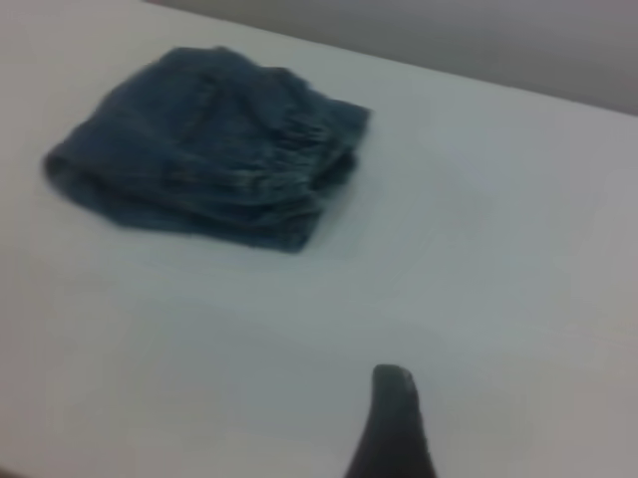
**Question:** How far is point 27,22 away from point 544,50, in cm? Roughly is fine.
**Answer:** 65

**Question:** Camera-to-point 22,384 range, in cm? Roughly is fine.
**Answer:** 47

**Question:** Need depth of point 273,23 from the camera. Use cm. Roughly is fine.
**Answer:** 84

